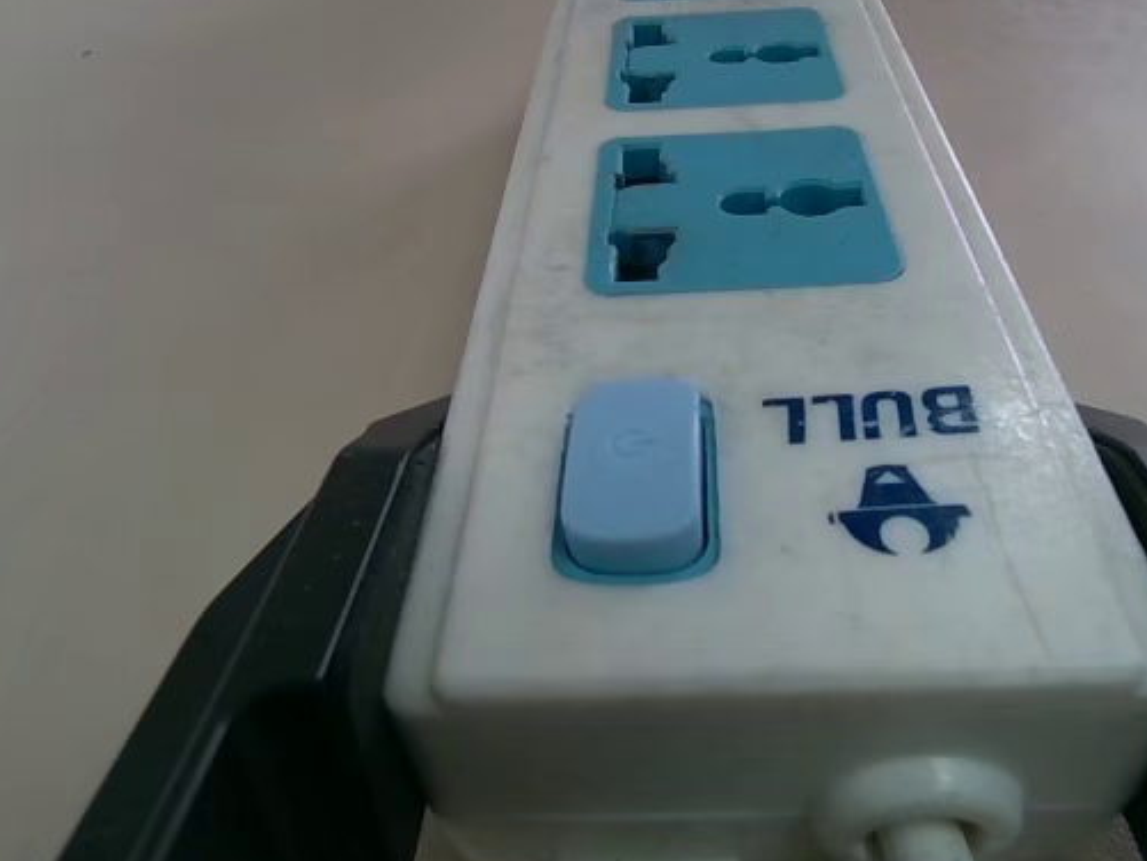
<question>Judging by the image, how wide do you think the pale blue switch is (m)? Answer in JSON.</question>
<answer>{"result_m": 0.01}</answer>
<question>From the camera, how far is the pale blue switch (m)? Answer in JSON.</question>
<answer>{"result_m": 0.07}</answer>
